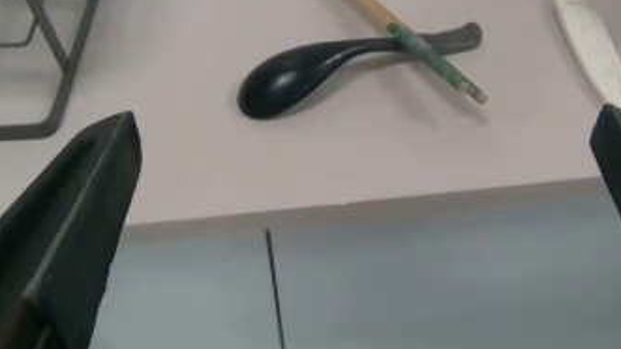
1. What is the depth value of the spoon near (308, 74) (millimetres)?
345
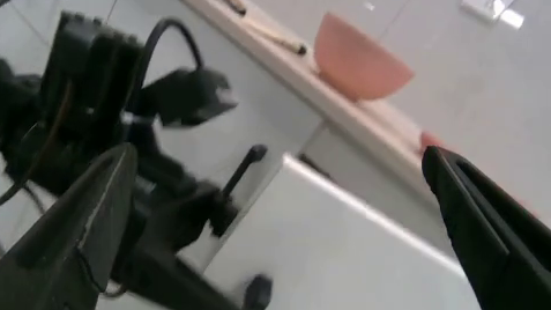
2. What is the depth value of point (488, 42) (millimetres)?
866
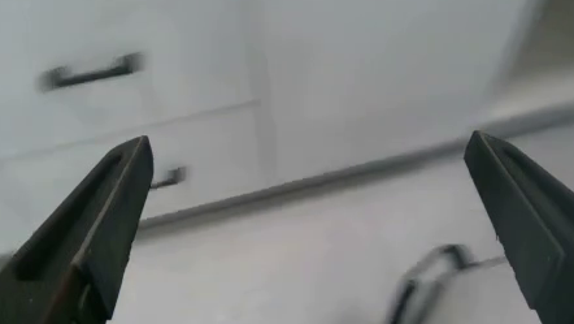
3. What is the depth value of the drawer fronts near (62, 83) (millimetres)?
466
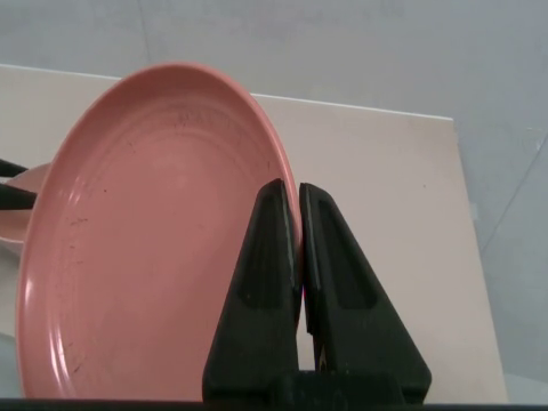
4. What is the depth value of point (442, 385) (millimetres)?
349
